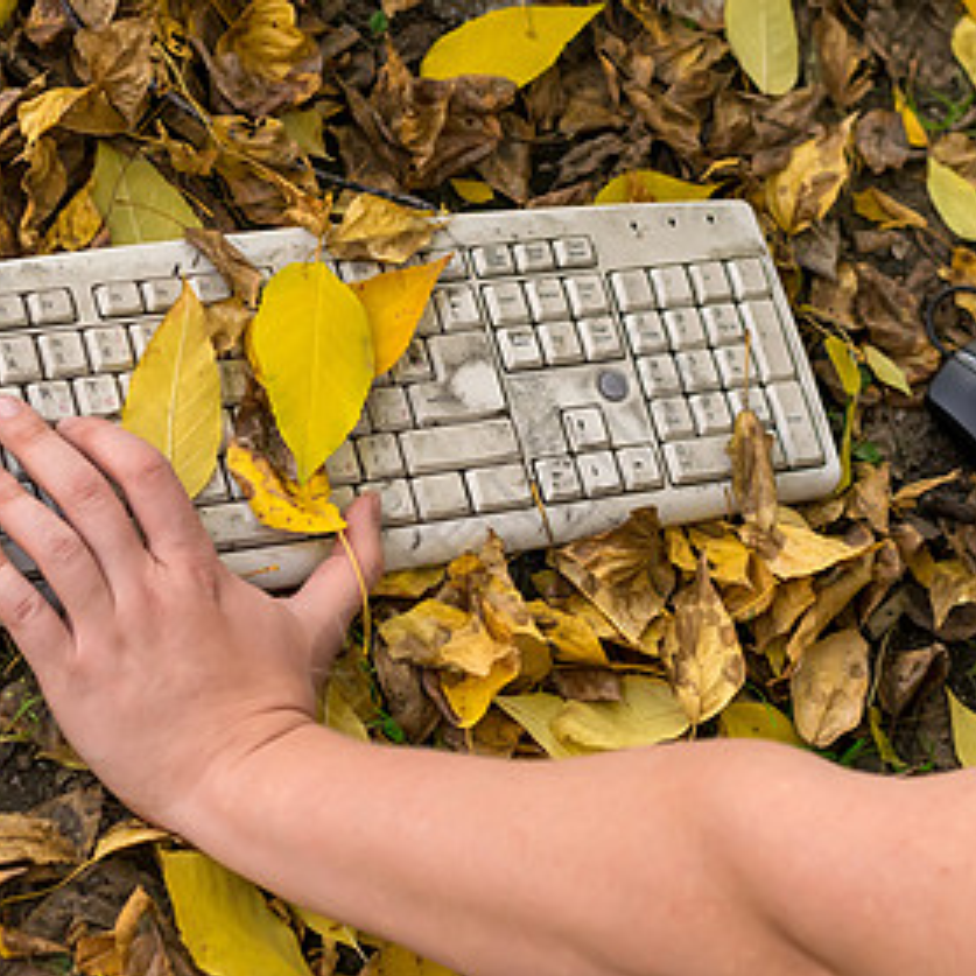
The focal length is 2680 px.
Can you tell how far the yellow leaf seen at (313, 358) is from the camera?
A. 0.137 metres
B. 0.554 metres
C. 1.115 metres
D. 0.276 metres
C. 1.115 metres
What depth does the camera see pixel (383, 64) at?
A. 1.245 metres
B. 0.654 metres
A. 1.245 metres
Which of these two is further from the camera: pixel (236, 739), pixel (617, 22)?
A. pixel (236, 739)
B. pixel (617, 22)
B. pixel (617, 22)
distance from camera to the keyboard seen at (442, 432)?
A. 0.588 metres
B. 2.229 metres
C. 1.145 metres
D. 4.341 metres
C. 1.145 metres
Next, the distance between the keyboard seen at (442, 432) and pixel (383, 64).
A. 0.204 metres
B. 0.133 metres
A. 0.204 metres
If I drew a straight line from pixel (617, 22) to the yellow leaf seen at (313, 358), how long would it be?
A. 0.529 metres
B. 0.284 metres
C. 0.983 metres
B. 0.284 metres
